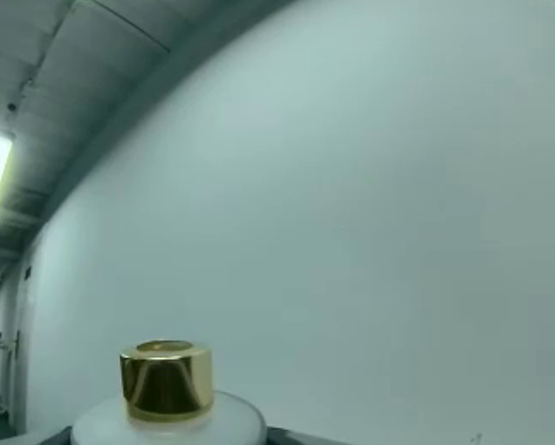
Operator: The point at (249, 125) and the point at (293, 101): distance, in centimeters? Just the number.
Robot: 14.3
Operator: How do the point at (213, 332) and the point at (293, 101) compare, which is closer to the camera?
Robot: point at (213, 332)
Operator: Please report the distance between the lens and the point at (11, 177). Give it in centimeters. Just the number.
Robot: 166.1
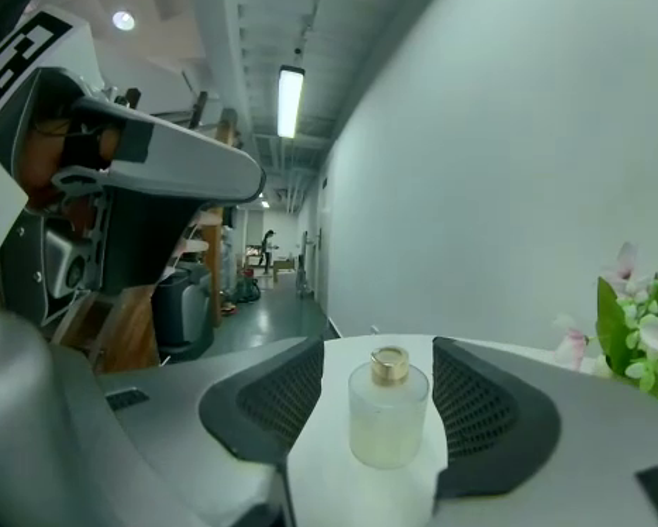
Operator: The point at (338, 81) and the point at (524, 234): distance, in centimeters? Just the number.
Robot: 233.9
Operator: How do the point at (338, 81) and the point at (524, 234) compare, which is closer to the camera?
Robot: point at (524, 234)
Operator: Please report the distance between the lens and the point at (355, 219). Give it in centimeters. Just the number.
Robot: 163.7
